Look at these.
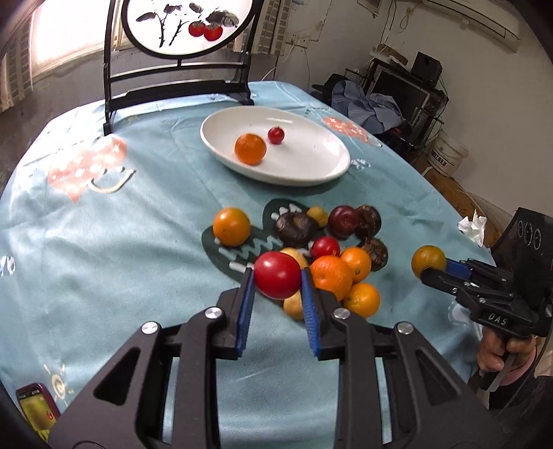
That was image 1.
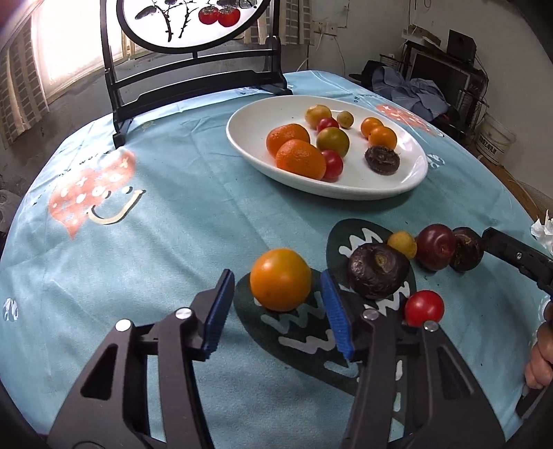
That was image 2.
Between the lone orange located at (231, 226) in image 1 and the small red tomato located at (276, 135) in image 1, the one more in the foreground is the lone orange.
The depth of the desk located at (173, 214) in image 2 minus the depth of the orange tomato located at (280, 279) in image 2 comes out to 6.3 cm.
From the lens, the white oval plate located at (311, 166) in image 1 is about 34.6 cm away.
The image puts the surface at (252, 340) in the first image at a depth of 15.6 cm.
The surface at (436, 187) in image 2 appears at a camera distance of 22.5 cm.
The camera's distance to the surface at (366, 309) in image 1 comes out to 17.3 cm.
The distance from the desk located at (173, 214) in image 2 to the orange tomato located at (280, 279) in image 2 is 12.3 cm.
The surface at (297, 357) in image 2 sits 11.1 cm from the camera.
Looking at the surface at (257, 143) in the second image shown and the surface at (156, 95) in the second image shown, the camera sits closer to the surface at (257, 143) in the second image shown.
